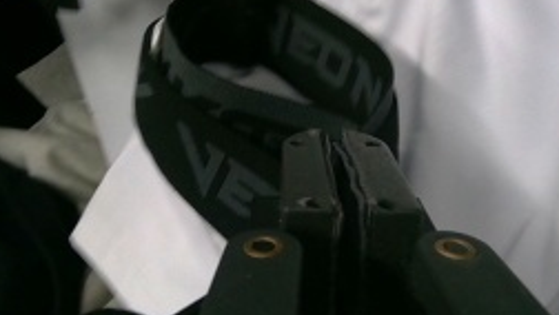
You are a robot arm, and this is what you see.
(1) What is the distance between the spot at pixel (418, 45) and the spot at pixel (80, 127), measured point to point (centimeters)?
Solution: 30.0 centimeters
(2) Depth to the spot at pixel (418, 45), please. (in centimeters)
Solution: 18.6 centimeters
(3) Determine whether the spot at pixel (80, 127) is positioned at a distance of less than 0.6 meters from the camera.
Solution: Yes
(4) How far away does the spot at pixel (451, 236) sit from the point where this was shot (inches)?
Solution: 2.8 inches
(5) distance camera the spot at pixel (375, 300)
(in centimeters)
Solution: 7.7 centimeters
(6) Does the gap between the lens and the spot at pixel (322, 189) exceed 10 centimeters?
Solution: No
